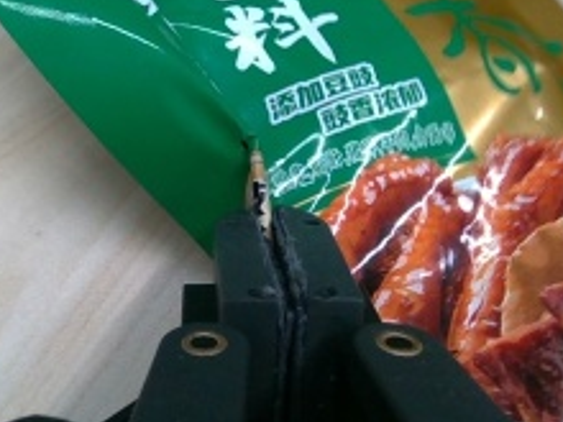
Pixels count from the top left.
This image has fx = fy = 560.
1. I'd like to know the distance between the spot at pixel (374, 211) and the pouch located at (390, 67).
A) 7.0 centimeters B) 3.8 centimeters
B)
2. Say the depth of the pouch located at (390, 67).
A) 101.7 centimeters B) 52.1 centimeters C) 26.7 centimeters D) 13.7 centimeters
D)
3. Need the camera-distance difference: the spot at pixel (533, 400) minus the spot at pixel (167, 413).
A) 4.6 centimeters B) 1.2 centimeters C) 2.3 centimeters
A)
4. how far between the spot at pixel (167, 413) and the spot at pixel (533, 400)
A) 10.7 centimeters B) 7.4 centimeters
B)
